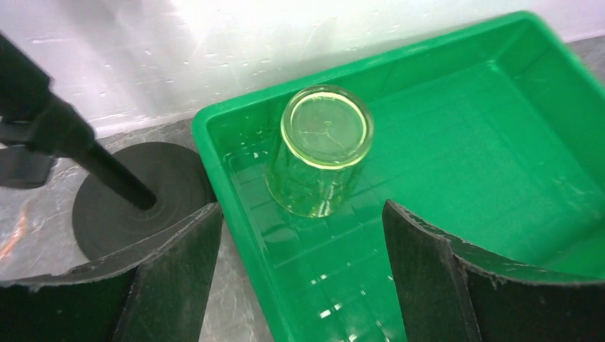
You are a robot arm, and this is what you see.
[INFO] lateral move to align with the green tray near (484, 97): right 202 millimetres
